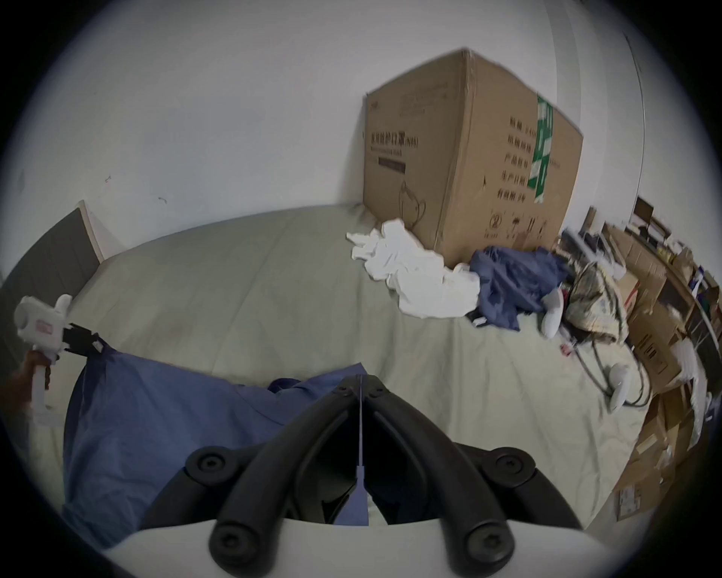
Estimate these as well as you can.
[request] how about point column 299, row 355, is it farther than 40 cm from the camera
(yes/no)
[reply] no
[request] how about point column 263, row 397, is it farther than 50 cm from the camera
(yes/no)
[reply] no
[request] how about point column 377, row 241, is it farther than 24 cm from the camera
(yes/no)
[reply] yes
[request] how about point column 538, row 206, is it farther than 30 cm from the camera
(yes/no)
[reply] yes
[request] how about point column 325, row 201, is it farther than 40 cm from the camera
(yes/no)
[reply] yes
[request] how about point column 470, row 364, is it farther than 14 cm from the camera
(yes/no)
[reply] yes
